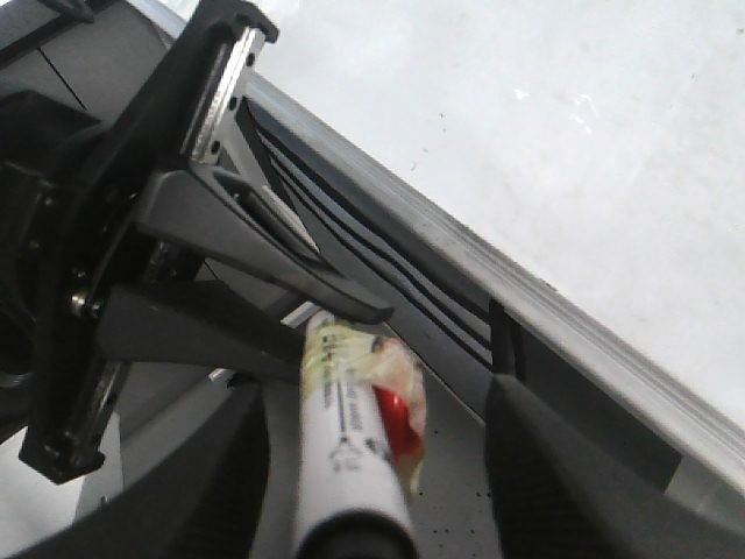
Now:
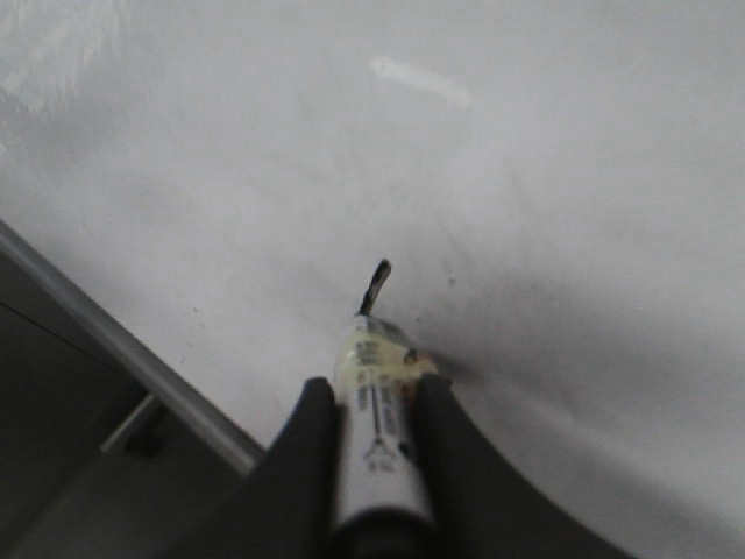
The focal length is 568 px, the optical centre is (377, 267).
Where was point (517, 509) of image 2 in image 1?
on the gripper
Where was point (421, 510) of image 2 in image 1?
on the gripper
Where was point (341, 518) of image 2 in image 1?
on the gripper
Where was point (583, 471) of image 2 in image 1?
out of view
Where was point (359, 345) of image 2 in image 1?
moved
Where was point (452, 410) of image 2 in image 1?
on the gripper
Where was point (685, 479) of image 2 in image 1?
out of view
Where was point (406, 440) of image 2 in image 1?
on the gripper
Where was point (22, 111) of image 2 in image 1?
out of view
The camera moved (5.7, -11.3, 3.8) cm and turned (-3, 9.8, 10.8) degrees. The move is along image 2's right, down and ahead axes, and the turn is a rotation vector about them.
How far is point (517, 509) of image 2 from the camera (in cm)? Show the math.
Same point in image 1: it moves with the camera, so can't triangulate
Estimated depth ≈ 7.0 cm
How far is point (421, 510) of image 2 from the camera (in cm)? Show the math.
Same point in image 1: it moves with the camera, so can't triangulate
Estimated depth ≈ 7.4 cm
